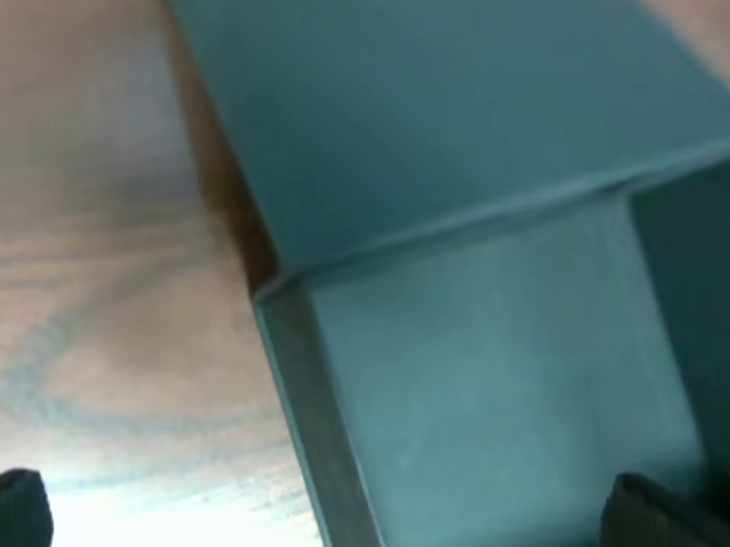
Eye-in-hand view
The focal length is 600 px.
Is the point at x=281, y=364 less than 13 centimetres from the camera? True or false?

false

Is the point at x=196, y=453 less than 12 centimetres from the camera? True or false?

false

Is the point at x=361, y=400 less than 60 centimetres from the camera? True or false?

true

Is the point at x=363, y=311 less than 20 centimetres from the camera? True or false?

false

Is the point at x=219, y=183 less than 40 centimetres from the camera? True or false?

true

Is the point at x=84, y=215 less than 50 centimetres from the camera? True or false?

true

